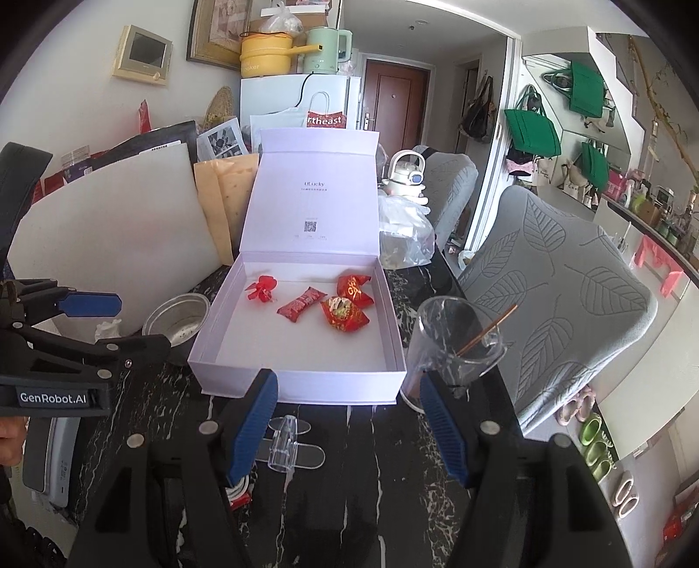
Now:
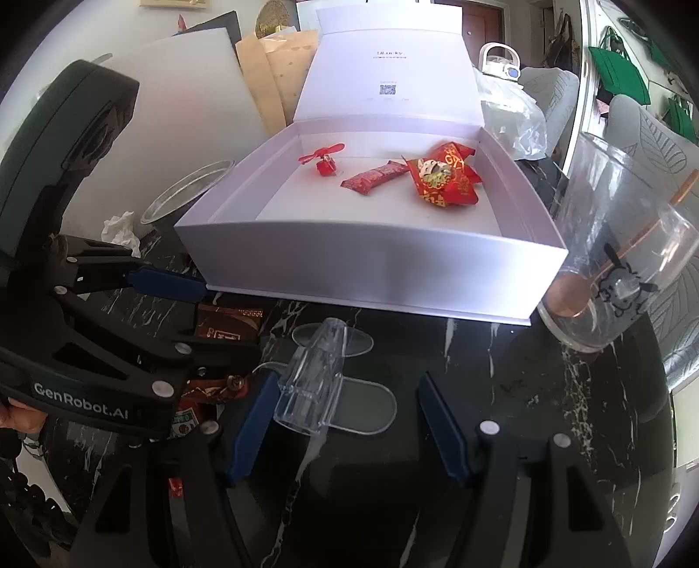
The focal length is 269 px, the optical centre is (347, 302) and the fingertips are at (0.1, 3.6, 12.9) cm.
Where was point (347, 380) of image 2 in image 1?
[300, 445]
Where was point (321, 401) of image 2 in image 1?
[289, 454]
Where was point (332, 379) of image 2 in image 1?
[292, 445]
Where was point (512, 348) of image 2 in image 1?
[385, 417]
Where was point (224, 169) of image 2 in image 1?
[197, 303]
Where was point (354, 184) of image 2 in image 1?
[286, 313]
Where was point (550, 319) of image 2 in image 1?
[407, 400]
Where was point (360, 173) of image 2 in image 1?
[290, 303]
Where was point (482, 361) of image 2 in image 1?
[368, 425]
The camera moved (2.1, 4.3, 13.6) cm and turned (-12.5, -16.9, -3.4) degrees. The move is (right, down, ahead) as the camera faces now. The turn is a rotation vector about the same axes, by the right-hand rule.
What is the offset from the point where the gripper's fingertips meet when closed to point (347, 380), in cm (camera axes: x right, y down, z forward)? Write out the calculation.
Match in image 1: (300, 445)
Lens distortion: too large to triangulate
Depth by eye ≈ 13.2 cm
Right of the camera = (x − centre x) × depth / focal length = (347 − 347) × 13.2 / 269 = 0.0 cm
Down from the camera = (y − centre y) × depth / focal length = (380 − 302) × 13.2 / 269 = 3.8 cm
Offset = (right, down, depth) − fingertips = (0.0, 3.8, 13.2) − (0.1, 3.6, 12.9) = (-0.1, 0.2, 0.3) cm
Between the fingers? yes
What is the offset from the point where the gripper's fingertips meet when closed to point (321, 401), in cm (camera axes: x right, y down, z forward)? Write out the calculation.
Match in image 1: (289, 454)
Lens distortion: too large to triangulate
Depth by eye ≈ 11.3 cm
Right of the camera ≈ -1.2 cm
Down from the camera ≈ 4.4 cm
Offset = (right, down, depth) − fingertips = (-1.2, 4.4, 11.3) − (0.1, 3.6, 12.9) = (-1.3, 0.8, -1.6) cm
Between the fingers? yes
